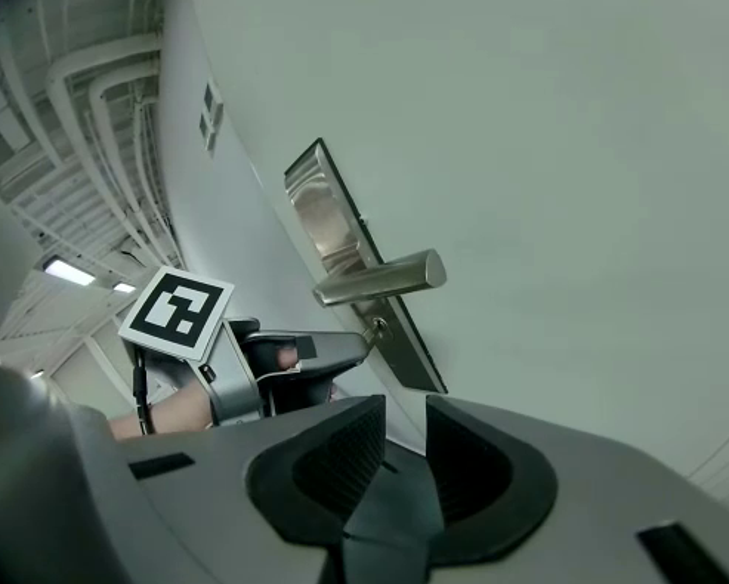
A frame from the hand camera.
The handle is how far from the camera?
14.3 centimeters
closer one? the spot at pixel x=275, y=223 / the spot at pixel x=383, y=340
the spot at pixel x=383, y=340
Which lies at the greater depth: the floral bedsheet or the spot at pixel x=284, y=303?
no floral bedsheet in this image
